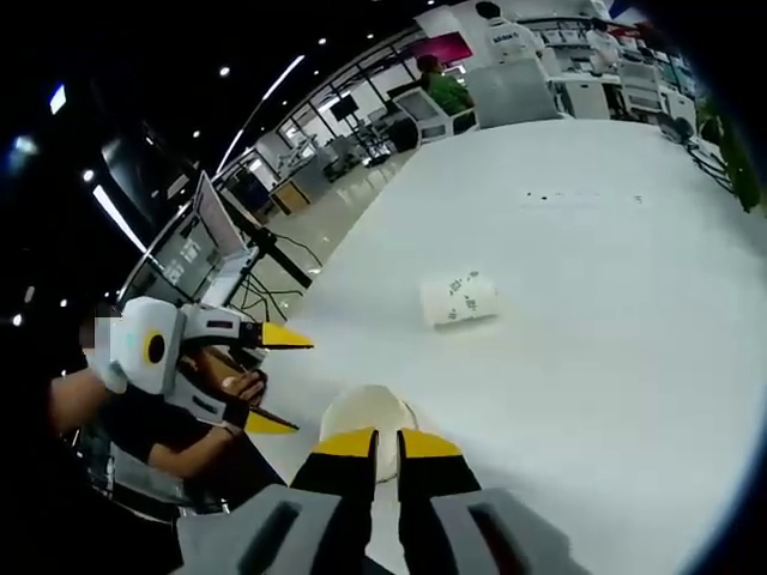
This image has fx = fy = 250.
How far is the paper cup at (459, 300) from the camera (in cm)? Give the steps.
Actual span ≈ 5.4 cm
Opposite edges: (455, 275), (463, 320)
Apparent span = √((463 - 455)² + (320 - 275)²) = 46 px
Distance = focal length · actual span / apparent span = 250 · 5.4 / 46 = 29.3 cm
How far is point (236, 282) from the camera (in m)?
0.508
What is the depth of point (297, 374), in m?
0.429
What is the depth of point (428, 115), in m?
1.531
